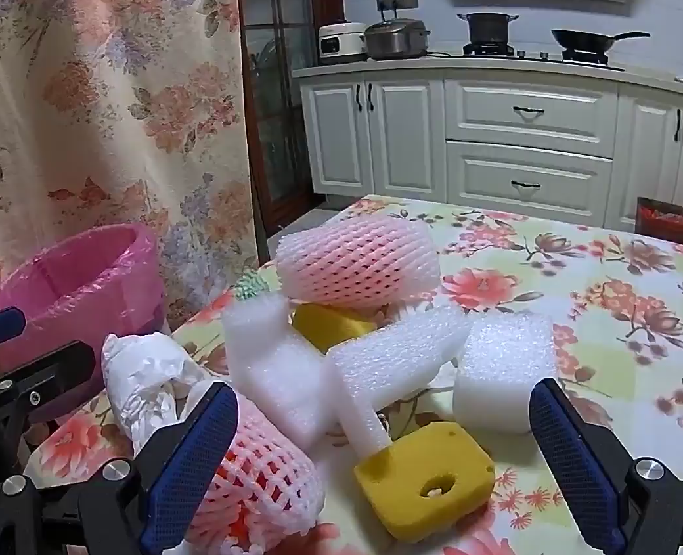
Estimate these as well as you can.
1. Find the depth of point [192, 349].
~14.1 in.
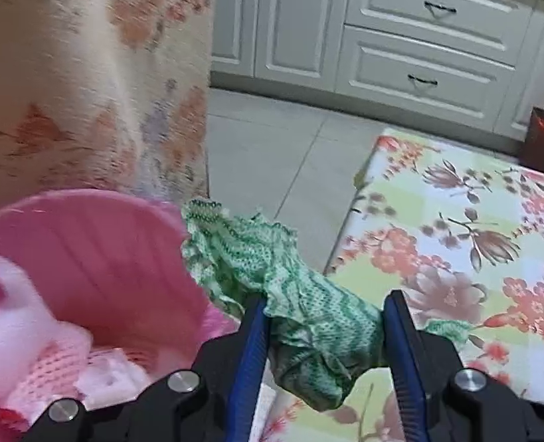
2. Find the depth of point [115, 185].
~14.4 in.
